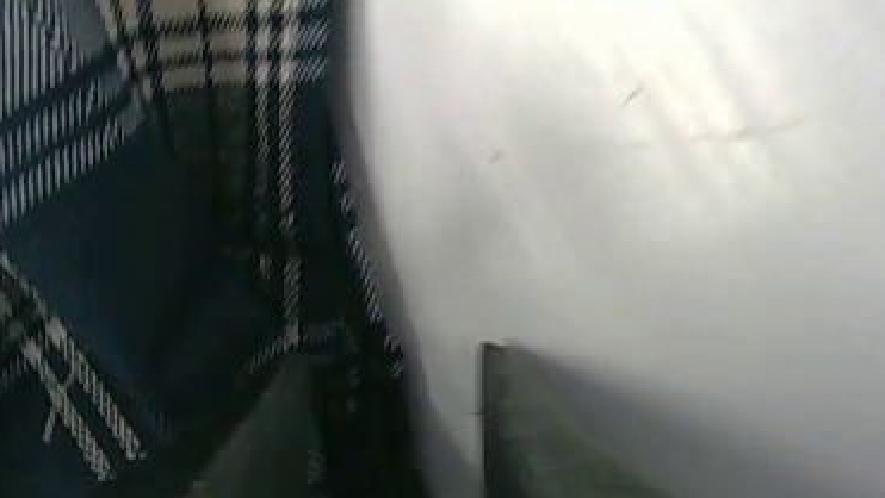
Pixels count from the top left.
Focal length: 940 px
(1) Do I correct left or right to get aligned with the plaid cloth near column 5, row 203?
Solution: Left, judging by the image.
